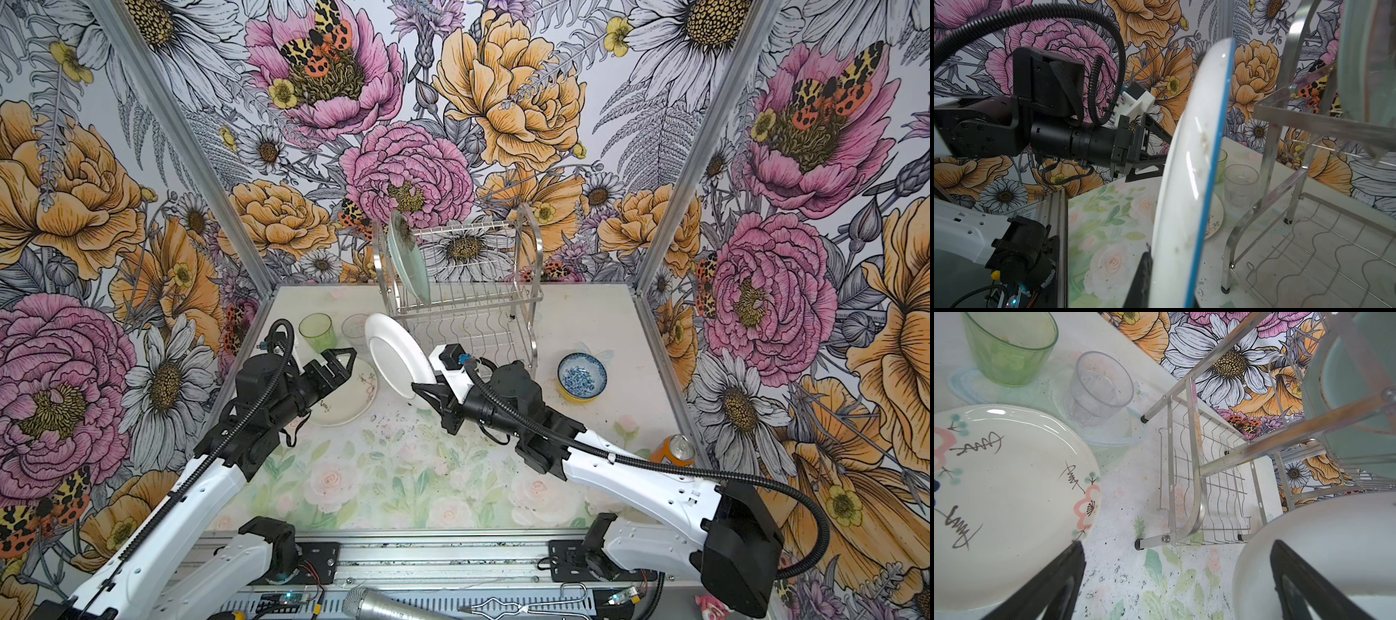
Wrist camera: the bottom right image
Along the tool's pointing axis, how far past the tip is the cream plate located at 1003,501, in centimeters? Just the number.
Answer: 10.7
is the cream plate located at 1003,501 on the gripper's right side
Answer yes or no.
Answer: No
